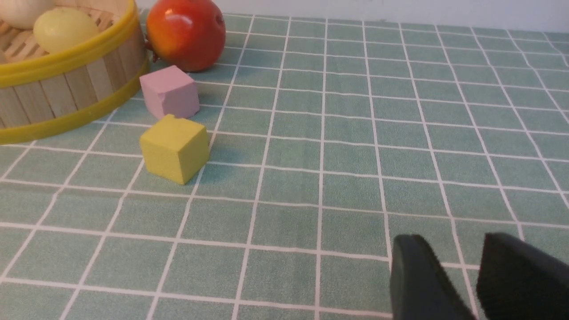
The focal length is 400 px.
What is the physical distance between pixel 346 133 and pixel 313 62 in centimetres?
13.1

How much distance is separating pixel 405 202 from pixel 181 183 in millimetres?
172

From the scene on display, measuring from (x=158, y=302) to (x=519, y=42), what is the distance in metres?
0.518

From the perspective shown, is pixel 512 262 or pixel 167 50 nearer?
pixel 512 262

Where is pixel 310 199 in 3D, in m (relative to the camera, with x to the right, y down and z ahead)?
(0.014, 0.025, 0.306)

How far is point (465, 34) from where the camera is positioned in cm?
52.7

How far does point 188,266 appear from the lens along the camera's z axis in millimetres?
260

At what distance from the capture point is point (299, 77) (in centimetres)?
43.6

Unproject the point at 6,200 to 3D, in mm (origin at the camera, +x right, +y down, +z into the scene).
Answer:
(-207, 24, 293)

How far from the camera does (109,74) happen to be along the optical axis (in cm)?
35.7

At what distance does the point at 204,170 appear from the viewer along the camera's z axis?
325 mm

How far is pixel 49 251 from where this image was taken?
26.3 centimetres

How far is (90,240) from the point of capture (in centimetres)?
27.1

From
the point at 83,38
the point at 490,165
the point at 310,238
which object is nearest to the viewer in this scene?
the point at 310,238

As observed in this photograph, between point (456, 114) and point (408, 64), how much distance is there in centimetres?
10.0

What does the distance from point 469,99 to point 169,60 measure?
1.010 feet

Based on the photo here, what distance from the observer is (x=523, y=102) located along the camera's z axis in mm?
418

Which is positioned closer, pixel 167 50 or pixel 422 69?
pixel 167 50

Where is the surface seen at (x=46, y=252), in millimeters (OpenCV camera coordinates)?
(-159, 55, 262)

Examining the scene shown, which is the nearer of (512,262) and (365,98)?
(512,262)

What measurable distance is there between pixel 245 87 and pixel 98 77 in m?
0.136

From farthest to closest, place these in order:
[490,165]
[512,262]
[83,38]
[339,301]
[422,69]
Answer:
1. [422,69]
2. [83,38]
3. [490,165]
4. [339,301]
5. [512,262]

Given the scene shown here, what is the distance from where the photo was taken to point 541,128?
0.385 meters
